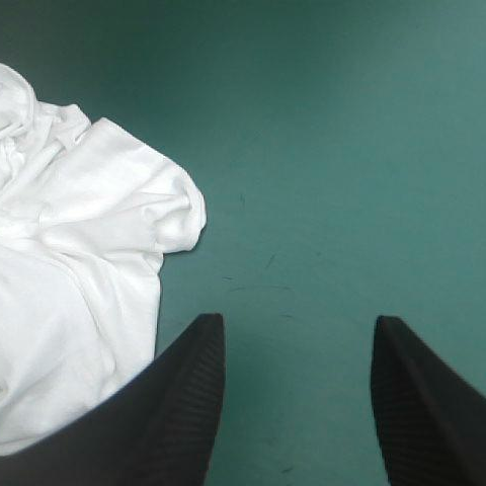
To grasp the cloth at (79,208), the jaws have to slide left.
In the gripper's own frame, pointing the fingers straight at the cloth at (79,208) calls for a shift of 6 inches to the left and 2 inches down.
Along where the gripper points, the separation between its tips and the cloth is 10 inches.
